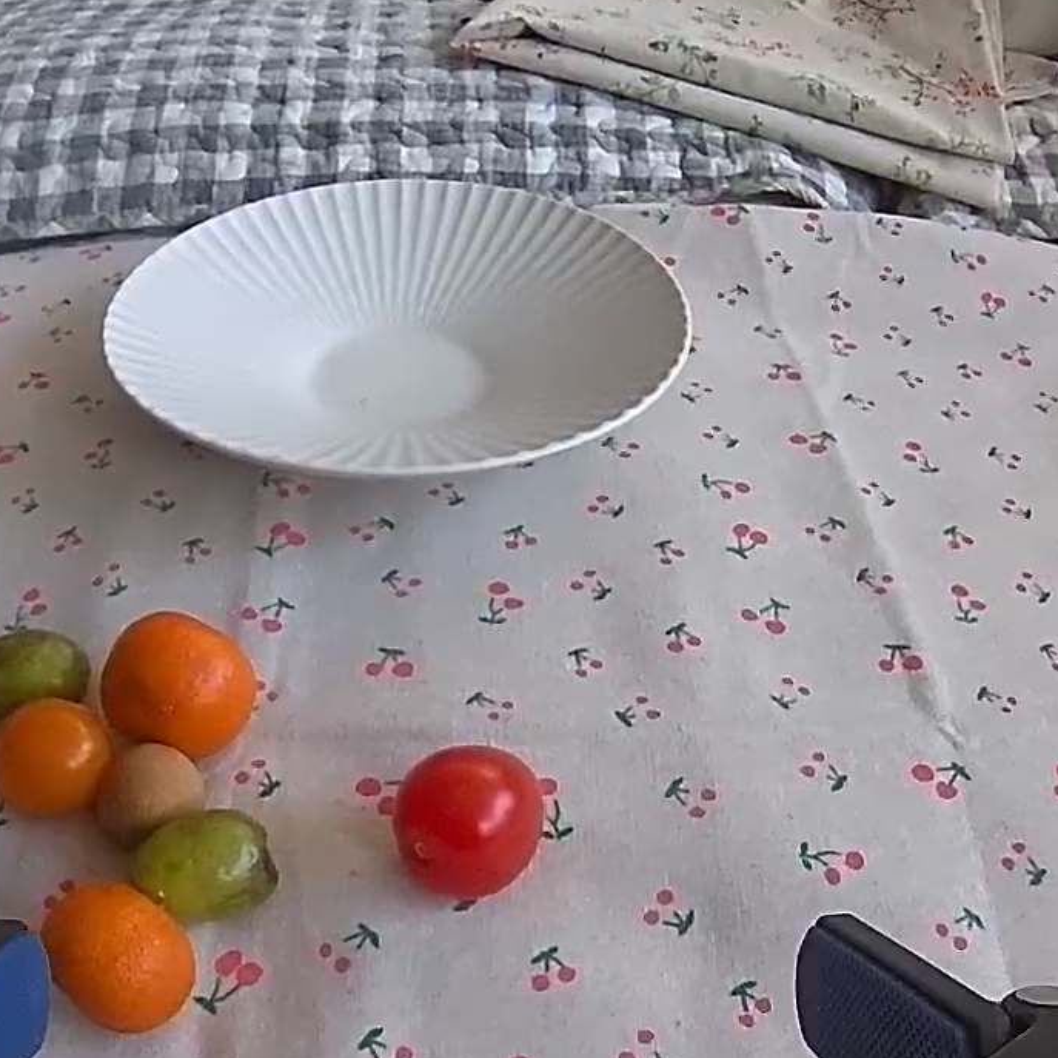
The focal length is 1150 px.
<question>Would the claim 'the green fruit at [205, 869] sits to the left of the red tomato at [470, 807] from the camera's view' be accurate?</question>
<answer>Yes</answer>
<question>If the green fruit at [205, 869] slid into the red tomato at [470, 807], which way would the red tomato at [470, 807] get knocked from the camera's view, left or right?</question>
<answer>Right</answer>
